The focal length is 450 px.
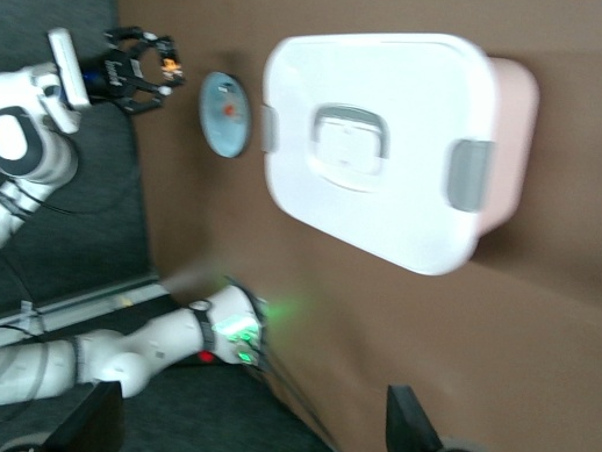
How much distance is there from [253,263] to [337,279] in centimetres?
29.8

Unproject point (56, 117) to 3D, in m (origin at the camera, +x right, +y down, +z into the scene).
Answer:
(-0.335, -0.148, 0.604)

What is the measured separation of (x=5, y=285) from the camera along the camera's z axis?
1462 millimetres

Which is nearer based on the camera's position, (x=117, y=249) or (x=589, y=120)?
(x=589, y=120)

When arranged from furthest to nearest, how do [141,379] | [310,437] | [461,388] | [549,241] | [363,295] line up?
[310,437]
[141,379]
[363,295]
[461,388]
[549,241]

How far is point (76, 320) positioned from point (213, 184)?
0.857 meters

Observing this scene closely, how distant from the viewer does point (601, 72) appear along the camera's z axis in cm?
44.6

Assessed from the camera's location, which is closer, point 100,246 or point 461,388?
point 461,388

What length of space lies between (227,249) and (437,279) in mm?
652

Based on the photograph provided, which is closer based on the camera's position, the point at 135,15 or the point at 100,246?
the point at 135,15

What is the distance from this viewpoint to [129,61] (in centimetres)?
63.6

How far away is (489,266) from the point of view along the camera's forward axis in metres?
0.588

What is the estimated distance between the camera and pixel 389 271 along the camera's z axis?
0.732 m

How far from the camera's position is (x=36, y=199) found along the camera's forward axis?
2.237 feet

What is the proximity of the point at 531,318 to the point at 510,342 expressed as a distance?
49mm

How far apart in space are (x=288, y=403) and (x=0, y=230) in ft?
2.449

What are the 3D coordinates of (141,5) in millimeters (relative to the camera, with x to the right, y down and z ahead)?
(-456, -630, 1268)

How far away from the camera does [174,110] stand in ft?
4.077

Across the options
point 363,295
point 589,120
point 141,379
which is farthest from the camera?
point 141,379

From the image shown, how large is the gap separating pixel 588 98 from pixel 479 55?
0.513ft

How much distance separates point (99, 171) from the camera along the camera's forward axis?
5.047 ft

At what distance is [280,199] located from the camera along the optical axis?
26.01 inches

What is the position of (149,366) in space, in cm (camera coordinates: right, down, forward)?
(-32.8, 30.4, 95.6)
